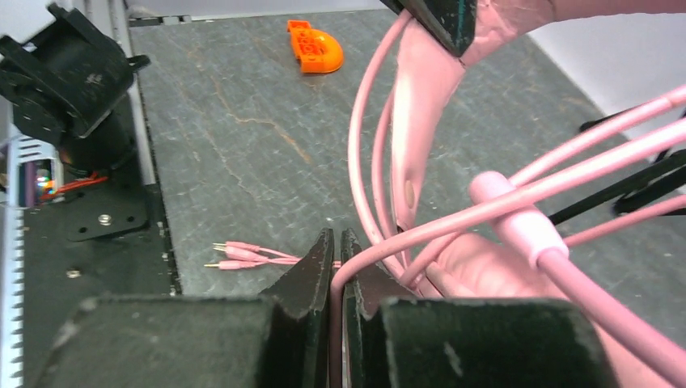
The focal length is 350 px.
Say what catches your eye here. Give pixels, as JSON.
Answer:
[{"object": "pink cable", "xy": [427, 232]}]

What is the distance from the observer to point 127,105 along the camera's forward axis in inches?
16.27

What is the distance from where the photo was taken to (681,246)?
1.551ft

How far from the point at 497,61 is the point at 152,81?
1.841ft

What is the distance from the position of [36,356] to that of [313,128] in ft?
1.141

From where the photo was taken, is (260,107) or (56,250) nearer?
(56,250)

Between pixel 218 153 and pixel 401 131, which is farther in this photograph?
pixel 218 153

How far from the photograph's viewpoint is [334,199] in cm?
40.6

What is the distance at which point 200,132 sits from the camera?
0.420 m

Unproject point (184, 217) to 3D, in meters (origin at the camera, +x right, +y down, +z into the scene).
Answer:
(-0.162, 0.023, 0.360)

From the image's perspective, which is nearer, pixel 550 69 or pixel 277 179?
pixel 277 179

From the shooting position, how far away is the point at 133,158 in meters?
0.374

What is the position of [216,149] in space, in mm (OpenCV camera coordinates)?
(-147, -54, 411)

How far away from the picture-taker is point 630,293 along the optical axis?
416 millimetres

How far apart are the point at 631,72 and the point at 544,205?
12.76 inches

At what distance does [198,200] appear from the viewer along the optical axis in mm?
373

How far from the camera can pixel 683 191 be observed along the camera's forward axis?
21.08 inches

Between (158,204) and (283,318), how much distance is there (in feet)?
1.226
